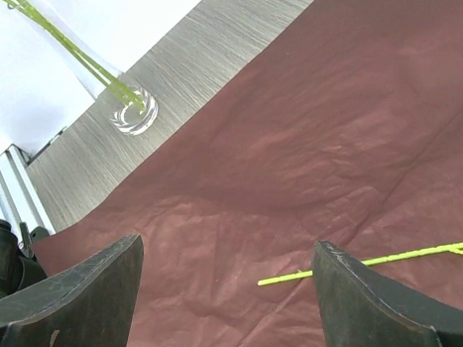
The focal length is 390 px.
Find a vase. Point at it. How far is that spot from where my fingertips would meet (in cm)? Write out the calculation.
Where the fingertips would meet: pixel (225, 250), depth ≈ 14.9 cm
Vase: pixel (130, 116), depth ≈ 55.8 cm
Forward = object depth − fingertip depth = 55.8 − 14.9 = 40.9 cm
Right of the fingertips ≈ -14.5 cm
Down from the fingertips ≈ -14.3 cm
Total distance = √(forward² + right² + down²) = √(40.9² + (-14.5)² + (-14.3)²) = 45.7 cm
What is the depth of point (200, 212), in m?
0.445
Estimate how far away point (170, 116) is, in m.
0.540
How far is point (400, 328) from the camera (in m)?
0.073
